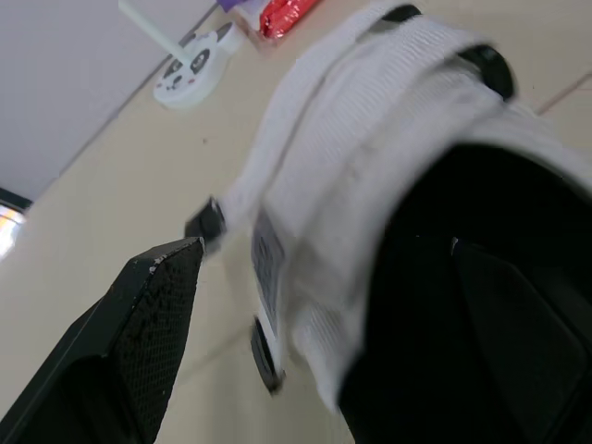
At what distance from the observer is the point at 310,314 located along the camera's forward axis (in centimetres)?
9.4

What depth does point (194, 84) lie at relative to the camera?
1.077 feet

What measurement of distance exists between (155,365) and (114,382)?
0.012m

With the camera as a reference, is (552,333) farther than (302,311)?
No

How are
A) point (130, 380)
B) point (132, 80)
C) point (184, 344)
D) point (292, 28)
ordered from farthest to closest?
point (132, 80) > point (292, 28) > point (184, 344) > point (130, 380)

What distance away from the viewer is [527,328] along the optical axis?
70 millimetres

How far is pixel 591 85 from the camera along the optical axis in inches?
4.72

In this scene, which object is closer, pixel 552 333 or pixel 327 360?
pixel 552 333

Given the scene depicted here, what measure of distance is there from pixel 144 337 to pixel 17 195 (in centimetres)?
76.0

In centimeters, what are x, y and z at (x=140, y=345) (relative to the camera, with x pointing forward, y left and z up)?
(6.4, 2.8, -2.2)

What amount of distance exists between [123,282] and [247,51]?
0.309m

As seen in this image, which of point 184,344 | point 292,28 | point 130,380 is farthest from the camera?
point 292,28

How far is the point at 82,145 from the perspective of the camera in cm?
61.4

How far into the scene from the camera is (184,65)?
0.359 metres

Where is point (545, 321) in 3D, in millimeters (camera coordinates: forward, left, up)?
(66, -46, -18)

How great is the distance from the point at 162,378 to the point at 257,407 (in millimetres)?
71

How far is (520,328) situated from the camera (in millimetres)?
72

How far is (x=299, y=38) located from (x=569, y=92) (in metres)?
0.201

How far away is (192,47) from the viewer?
1.208 ft

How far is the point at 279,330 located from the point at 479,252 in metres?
0.056

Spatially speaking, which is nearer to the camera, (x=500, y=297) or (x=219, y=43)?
(x=500, y=297)

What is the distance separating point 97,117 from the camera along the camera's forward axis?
23.03 inches

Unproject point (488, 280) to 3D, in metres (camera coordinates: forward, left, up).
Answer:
(0.082, -0.044, -0.013)
